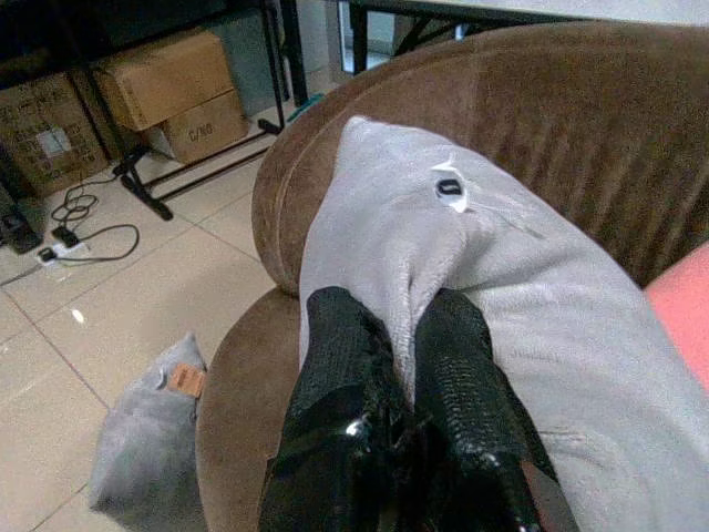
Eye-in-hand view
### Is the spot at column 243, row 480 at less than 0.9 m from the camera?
yes

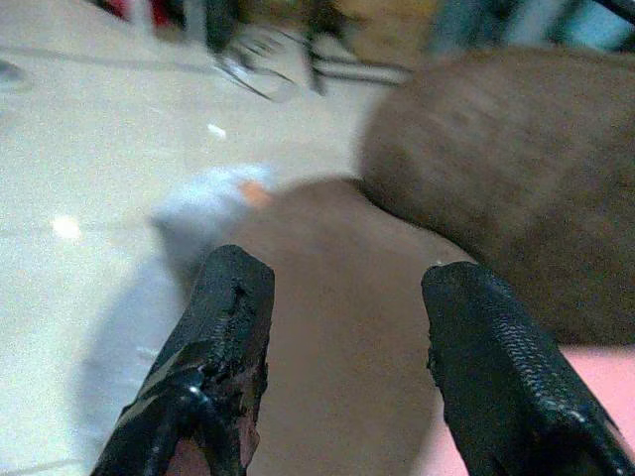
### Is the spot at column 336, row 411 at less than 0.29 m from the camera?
no

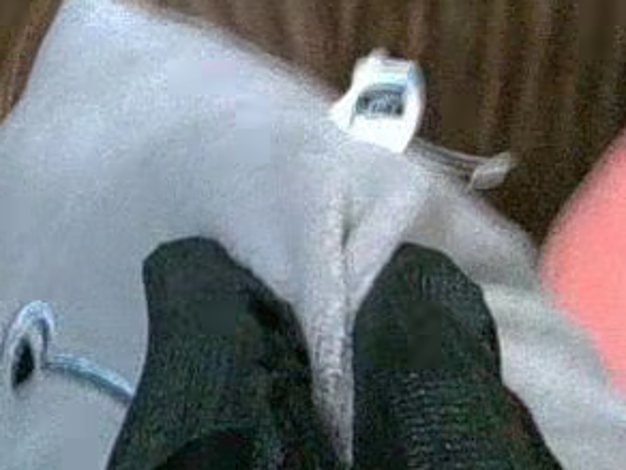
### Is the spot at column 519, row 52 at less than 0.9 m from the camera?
yes

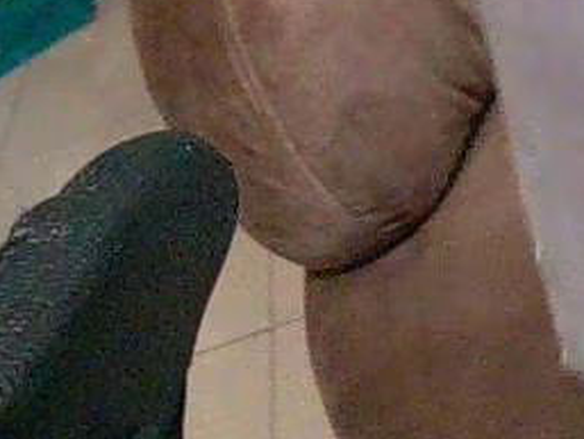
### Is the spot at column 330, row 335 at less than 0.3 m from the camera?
no

